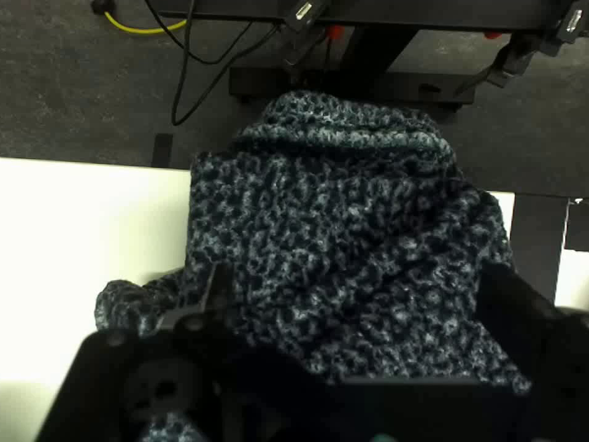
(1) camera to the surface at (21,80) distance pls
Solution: 121.7 centimeters
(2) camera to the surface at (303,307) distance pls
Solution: 30.6 centimeters
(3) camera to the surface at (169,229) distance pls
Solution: 44.1 centimeters
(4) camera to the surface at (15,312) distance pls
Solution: 44.4 centimeters
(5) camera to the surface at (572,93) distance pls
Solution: 122.6 centimeters
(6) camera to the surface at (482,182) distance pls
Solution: 122.6 centimeters
